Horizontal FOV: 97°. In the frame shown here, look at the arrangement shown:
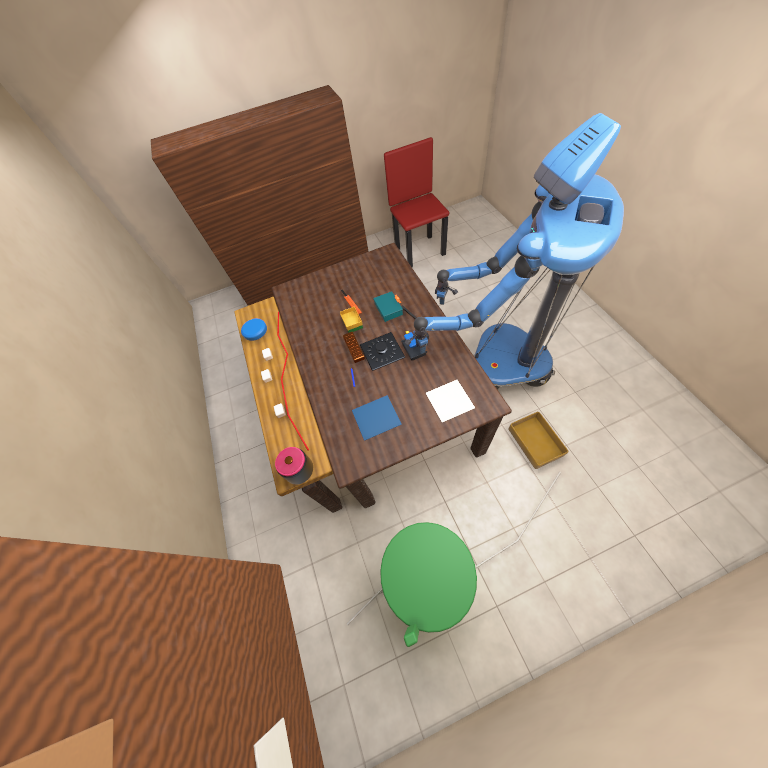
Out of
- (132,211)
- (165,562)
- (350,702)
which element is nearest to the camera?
(165,562)

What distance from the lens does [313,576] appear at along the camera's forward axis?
2138mm

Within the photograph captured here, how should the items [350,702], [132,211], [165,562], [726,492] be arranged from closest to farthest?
[165,562] → [350,702] → [726,492] → [132,211]

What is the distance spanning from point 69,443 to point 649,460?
10.649 feet

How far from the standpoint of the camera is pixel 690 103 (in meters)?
1.832

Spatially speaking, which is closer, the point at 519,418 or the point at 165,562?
the point at 165,562

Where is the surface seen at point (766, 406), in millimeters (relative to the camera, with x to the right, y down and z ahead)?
(2344, 138, 2055)

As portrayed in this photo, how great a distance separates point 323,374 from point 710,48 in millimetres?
2598

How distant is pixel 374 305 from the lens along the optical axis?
2.276m

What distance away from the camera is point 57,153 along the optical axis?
2216mm

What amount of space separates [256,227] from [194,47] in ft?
3.563

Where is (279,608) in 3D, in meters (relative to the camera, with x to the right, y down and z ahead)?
(-0.403, 0.865, 1.292)

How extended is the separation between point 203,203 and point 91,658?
8.887 feet

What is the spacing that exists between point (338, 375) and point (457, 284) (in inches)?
72.40

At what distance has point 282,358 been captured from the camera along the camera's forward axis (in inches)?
84.00

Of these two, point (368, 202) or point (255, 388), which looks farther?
point (368, 202)

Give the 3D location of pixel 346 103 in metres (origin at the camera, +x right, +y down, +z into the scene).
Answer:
(-0.306, -2.292, 2.740)

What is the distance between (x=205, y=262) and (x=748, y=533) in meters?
4.653

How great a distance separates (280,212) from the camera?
269.7 centimetres

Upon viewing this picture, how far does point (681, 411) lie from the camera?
7.905 ft

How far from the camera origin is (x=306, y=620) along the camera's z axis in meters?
2.024

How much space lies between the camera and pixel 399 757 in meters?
1.648

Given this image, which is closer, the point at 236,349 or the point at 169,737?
the point at 169,737
